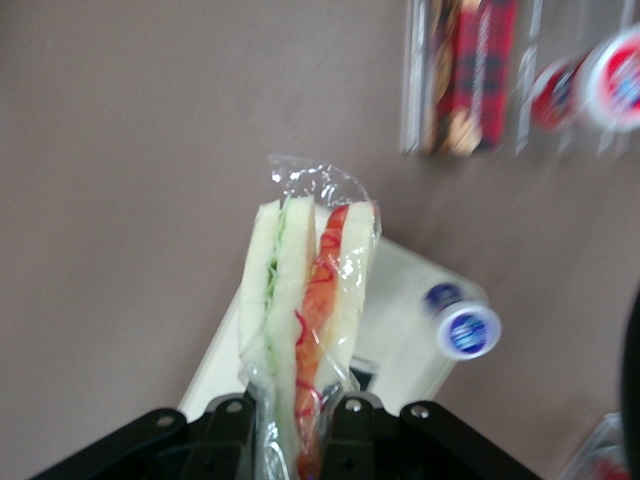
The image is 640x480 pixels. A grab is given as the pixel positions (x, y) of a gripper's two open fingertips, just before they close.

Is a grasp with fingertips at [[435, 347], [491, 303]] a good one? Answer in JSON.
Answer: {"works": true}

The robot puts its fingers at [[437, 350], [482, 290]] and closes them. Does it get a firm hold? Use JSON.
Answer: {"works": true}

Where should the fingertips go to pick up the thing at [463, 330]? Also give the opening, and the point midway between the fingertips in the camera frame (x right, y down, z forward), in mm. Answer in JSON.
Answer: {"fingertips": [[427, 342], [491, 299]], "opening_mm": 78, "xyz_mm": [138, 83, 394]}

